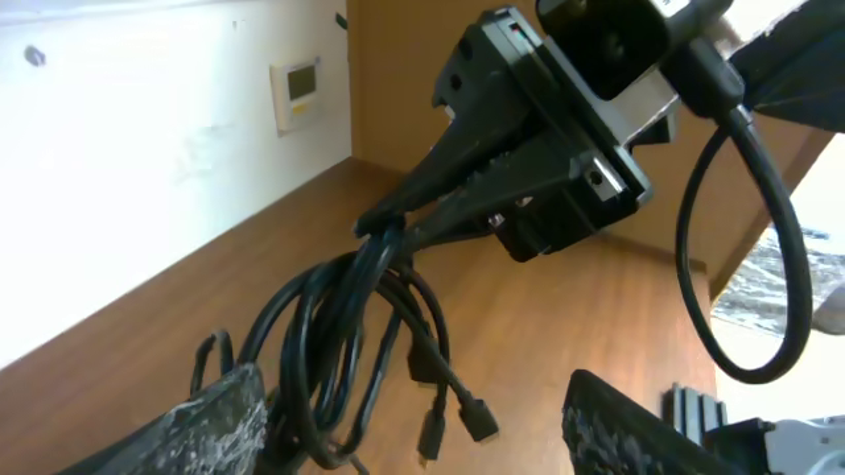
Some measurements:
To land the fingertips on the plug near (477, 416), translate the gripper 3 cm right, 9 cm down and 7 cm forward.
